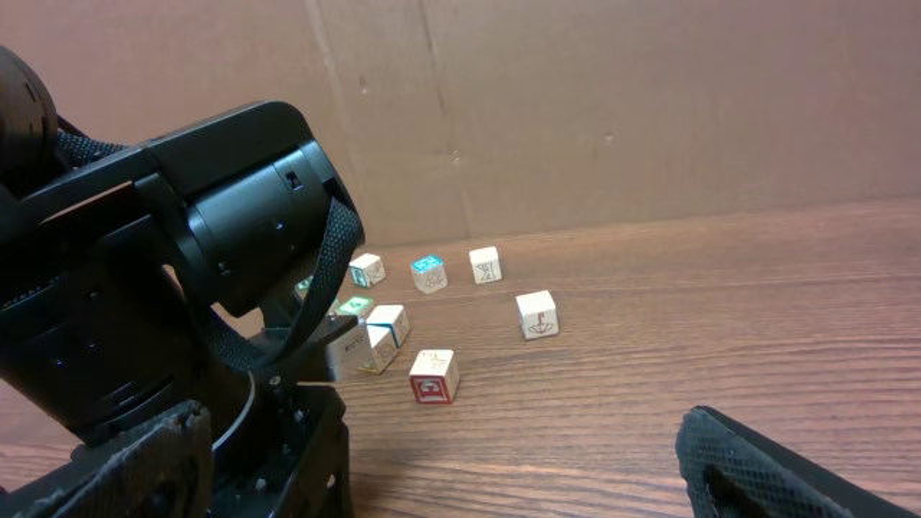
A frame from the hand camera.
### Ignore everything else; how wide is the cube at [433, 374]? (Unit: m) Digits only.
0.038

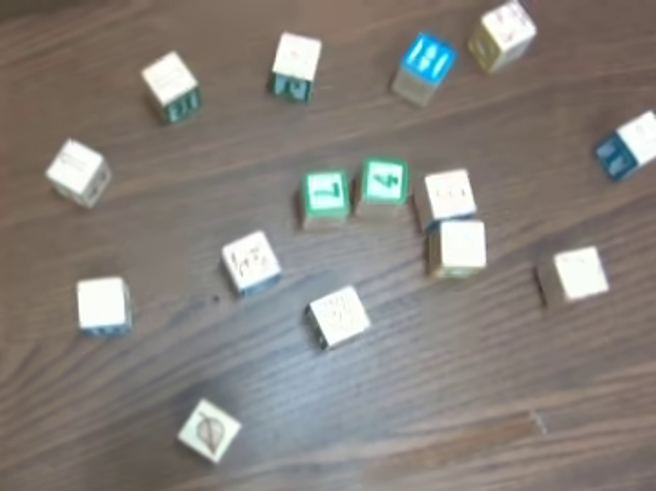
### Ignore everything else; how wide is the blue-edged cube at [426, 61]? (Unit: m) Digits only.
0.031

